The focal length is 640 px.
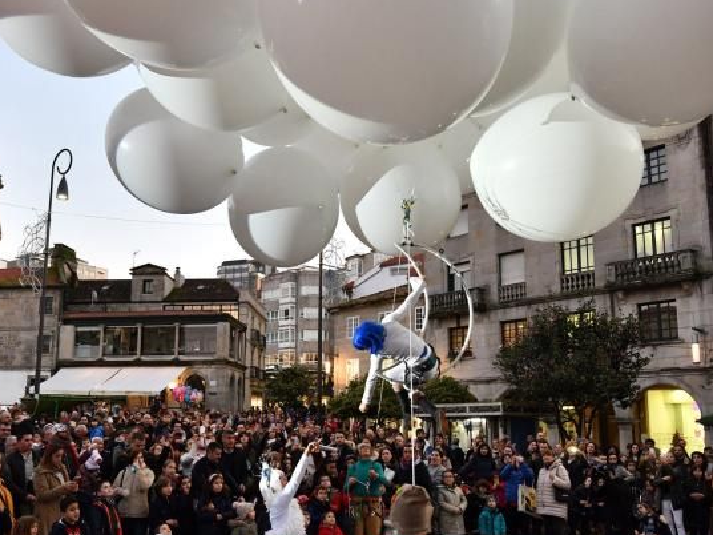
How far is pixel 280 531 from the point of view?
4677 mm

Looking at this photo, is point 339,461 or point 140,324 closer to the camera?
point 339,461

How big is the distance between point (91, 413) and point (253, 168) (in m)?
15.1

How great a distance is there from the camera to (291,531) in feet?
15.4

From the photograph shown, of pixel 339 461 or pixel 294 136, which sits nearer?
pixel 294 136

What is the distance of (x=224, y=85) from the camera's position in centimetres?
275

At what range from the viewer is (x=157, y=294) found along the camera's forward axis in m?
37.7

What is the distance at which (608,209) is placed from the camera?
324cm

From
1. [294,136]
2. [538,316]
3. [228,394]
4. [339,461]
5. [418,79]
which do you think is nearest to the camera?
[418,79]

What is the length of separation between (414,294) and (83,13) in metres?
2.13

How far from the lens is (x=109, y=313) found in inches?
1440

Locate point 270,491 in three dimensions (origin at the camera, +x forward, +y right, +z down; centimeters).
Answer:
(506, -71, 184)

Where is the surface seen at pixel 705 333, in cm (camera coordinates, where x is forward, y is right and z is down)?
(1942, 1033, 202)

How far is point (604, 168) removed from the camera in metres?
3.09

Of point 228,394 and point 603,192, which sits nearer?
point 603,192

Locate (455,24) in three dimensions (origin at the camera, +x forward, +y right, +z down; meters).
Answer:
(1.74, 0.25, -0.62)

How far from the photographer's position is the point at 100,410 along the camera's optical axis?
15.7m

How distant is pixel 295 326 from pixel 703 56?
6101 cm

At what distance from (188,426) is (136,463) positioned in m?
7.52

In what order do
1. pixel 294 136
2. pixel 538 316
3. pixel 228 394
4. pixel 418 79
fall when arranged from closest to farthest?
pixel 418 79
pixel 294 136
pixel 538 316
pixel 228 394

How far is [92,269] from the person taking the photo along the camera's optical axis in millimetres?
67541

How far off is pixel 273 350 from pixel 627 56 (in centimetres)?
6282

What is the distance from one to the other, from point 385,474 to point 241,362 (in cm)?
3159
